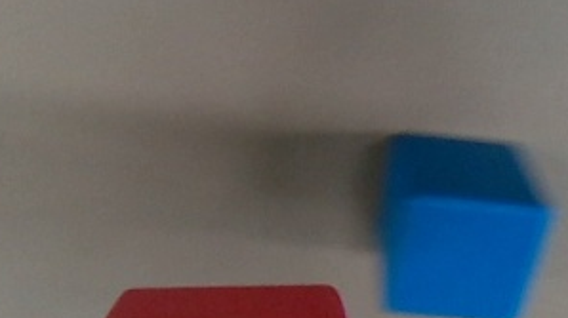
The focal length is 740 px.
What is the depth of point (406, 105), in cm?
27.7
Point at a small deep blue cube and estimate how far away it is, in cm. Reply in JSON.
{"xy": [464, 204], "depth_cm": 24.2}
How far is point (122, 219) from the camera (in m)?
0.308
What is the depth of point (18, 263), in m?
0.322
